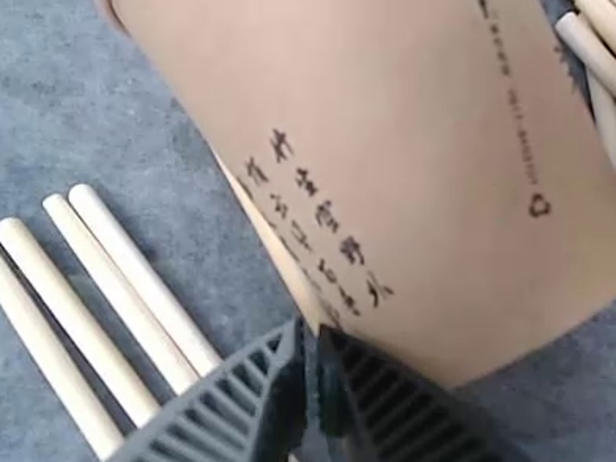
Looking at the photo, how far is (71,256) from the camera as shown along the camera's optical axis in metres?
0.156

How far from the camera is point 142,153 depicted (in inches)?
6.42

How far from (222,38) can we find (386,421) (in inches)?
2.38

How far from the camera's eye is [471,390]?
0.152 metres

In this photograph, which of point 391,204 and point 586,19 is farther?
point 586,19

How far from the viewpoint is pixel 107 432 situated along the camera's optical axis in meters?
0.142

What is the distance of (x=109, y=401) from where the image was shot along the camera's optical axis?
0.147 meters

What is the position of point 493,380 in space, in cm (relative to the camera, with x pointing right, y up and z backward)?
(4.0, -3.3, -15.2)

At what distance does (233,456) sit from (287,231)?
38 millimetres

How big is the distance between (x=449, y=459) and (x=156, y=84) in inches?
4.44

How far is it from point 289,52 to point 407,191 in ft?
0.086

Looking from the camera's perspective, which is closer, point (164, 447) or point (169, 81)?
point (164, 447)

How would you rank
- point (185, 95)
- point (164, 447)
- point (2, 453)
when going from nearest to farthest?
point (164, 447), point (185, 95), point (2, 453)

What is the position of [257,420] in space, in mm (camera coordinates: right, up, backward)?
(-7, -26, -101)

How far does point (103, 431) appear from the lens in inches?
5.59

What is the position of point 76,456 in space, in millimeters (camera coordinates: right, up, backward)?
(-46, -45, -147)

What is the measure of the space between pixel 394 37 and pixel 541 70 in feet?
0.078

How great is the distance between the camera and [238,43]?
106mm

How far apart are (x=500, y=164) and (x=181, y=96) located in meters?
0.055

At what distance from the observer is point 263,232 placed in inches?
6.11

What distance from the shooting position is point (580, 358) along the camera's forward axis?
0.503ft

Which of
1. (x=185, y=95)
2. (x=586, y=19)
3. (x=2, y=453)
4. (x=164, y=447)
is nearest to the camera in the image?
(x=164, y=447)

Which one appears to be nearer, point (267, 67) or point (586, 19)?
point (267, 67)
